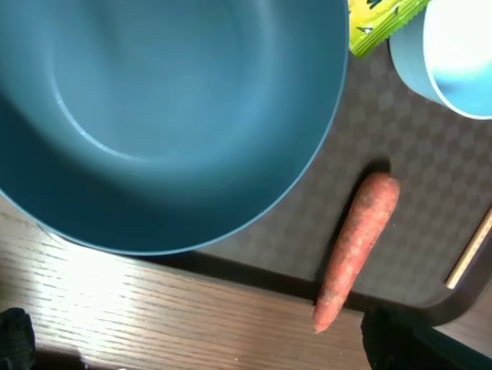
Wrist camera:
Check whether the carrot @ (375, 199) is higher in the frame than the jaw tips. Yes.
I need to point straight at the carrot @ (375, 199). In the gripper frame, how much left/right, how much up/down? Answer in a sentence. To line the gripper up with the carrot @ (375, 199) in its own frame, it should move 5.2 in to the right and 1.7 in down.
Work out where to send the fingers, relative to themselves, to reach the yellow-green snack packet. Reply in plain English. Looks like 4.2 in to the right, 3.0 in up and 6.2 in forward.
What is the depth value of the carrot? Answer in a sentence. That's 10.2 in.
